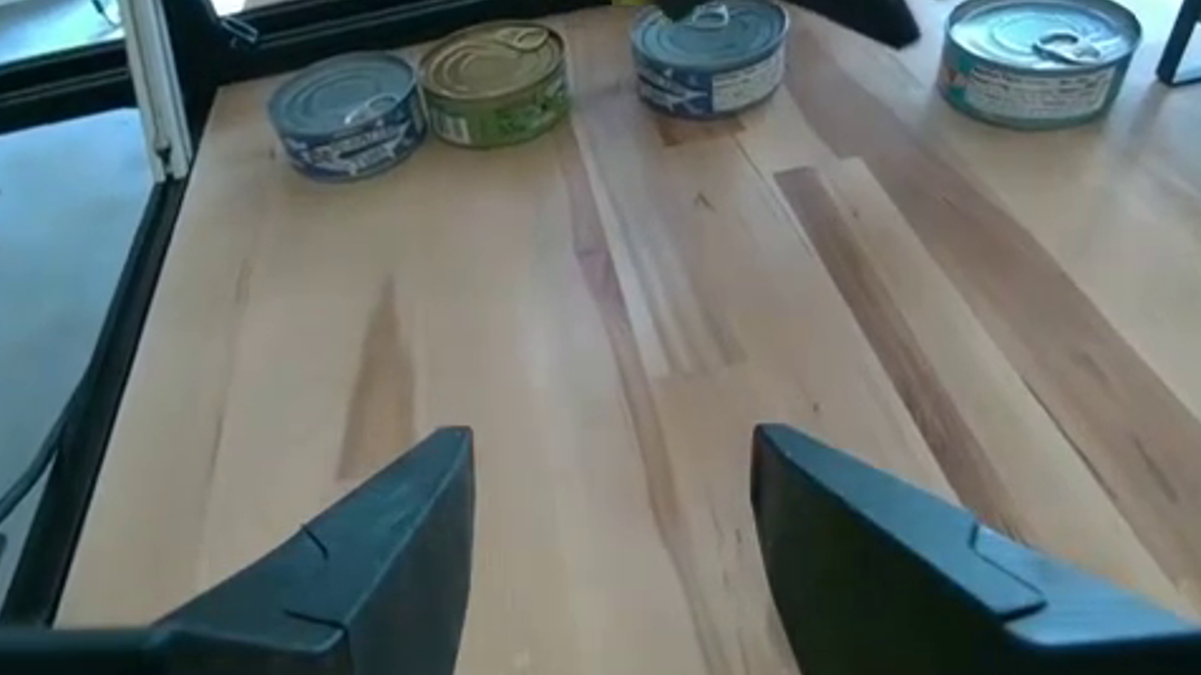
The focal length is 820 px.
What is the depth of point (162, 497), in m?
0.319
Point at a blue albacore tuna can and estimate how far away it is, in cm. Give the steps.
Pixel: (343, 112)
Edge pixels: (277, 129), (419, 105)
Apparent size = √((419 - 277)² + (129 - 105)²) = 144 px
Physical size ≈ 7.7 cm
Depth = focal length · physical size / apparent size = 820 · 7.7 / 144 = 43.8 cm
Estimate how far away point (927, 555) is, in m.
0.069
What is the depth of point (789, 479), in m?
0.091
